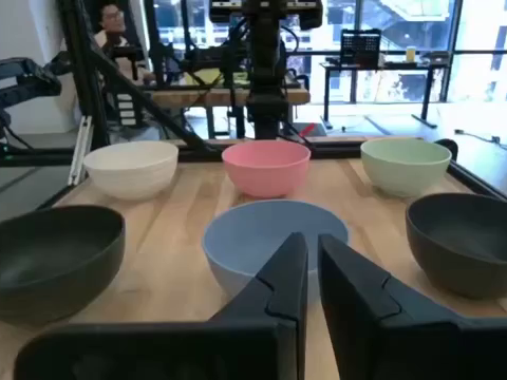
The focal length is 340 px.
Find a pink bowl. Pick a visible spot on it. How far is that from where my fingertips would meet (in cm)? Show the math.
Where the fingertips would meet: pixel (319, 247), depth ≈ 10.9 cm
Pink bowl: pixel (278, 170), depth ≈ 53.0 cm
Ahead = object depth - fingertip depth = 53.0 - 10.9 = 42.1 cm
Right of the fingertips ≈ -2.3 cm
Down from the fingertips ≈ -4.8 cm
Distance = √(ahead² + right² + down²) = √(42.1² + (-2.3)² + (-4.8)²) = 42.4 cm
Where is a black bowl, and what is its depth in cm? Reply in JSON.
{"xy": [489, 248], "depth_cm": 39.9}
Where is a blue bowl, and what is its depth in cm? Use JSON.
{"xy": [247, 232], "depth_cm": 39.4}
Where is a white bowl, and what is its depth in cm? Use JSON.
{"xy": [136, 158], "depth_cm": 62.9}
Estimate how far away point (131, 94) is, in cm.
70.4
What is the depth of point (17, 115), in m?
3.525
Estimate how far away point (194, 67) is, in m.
2.030
